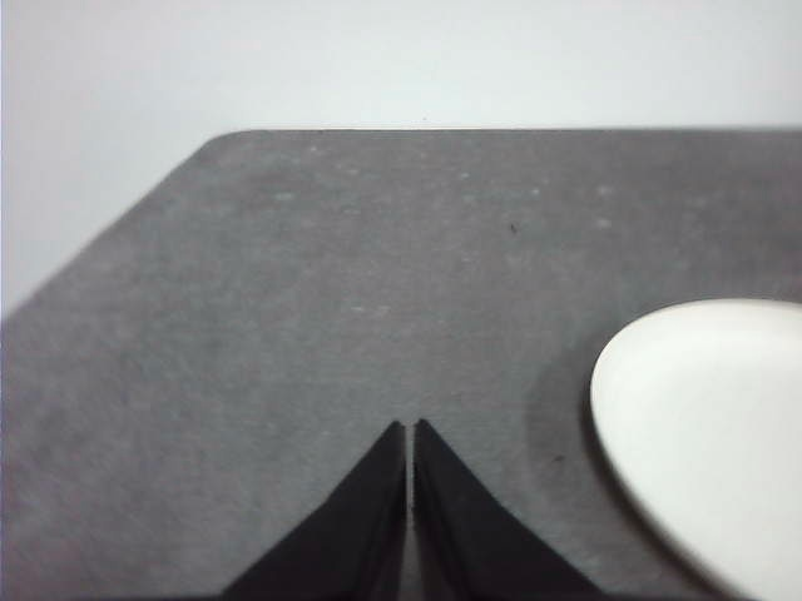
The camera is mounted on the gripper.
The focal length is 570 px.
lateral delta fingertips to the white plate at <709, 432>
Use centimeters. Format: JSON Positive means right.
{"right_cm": 14.5}
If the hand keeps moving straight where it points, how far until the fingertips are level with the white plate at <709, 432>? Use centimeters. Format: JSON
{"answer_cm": 13.5}
